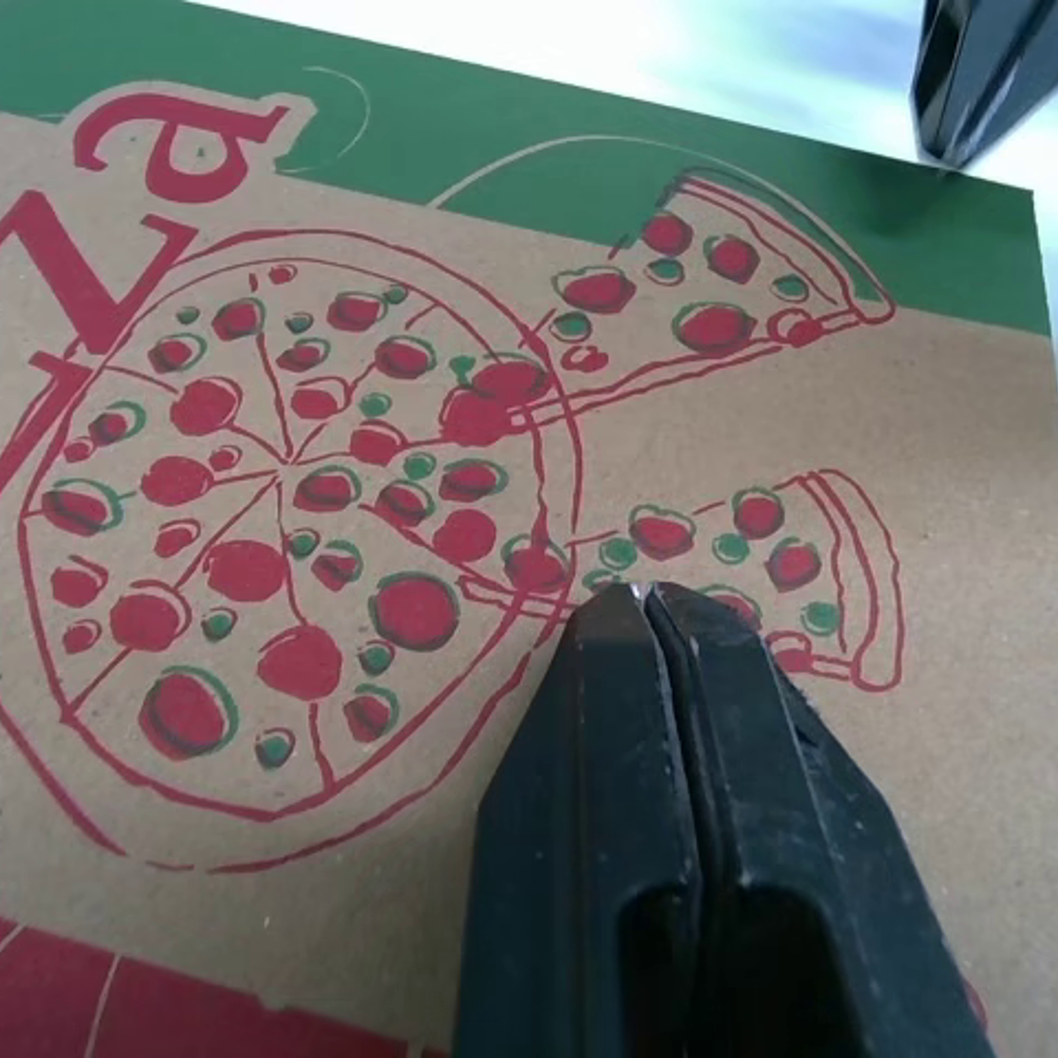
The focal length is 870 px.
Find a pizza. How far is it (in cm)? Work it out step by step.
Location: (261, 516)
Endpoints: (81, 823), (486, 292)
Apparent size = √((486 − 81)² + (823 − 292)²) = 668 px
Real size ≈ 8.6 cm
Distance = focal length × real size ÷ apparent size = 870 × 8.6 ÷ 668 = 11.2 cm
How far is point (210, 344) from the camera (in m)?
0.120
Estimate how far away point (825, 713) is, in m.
0.095
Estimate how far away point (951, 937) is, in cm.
8.1
